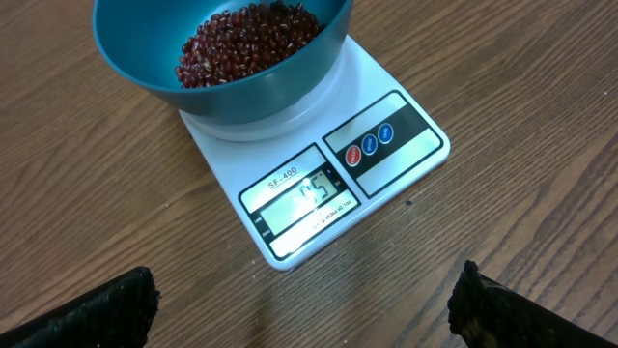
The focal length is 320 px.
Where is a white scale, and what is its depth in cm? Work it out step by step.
Location: (312, 164)
Opposite edges: (227, 195), (402, 87)
Size in pixels = sqrt((402 - 227)**2 + (195 - 87)**2) = 206 px
Physical size ~ 15.1 cm
Distance = focal length * physical size / size in pixels = 320 * 15.1 / 206 = 23.5 cm
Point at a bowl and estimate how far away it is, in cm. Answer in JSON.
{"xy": [142, 28], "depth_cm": 22.5}
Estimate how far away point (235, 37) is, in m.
0.243
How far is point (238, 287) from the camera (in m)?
0.219
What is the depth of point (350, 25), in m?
0.294
